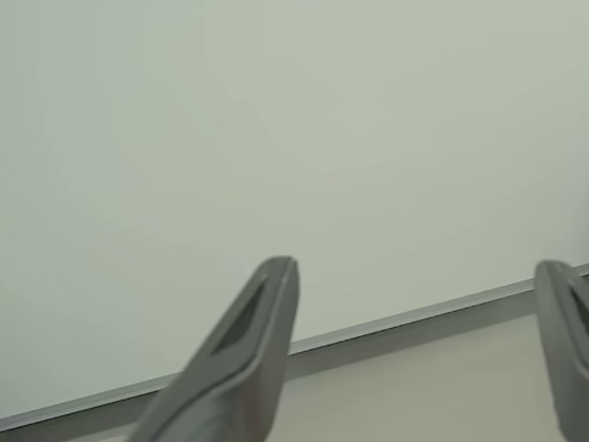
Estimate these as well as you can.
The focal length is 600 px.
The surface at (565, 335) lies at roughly 84 millimeters from the camera.
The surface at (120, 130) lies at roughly 745 millimeters from the camera.
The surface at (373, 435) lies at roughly 771 millimeters from the camera.
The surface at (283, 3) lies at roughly 703 millimeters from the camera.
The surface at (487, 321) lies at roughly 915 millimeters from the camera.
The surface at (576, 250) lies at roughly 844 millimeters from the camera.
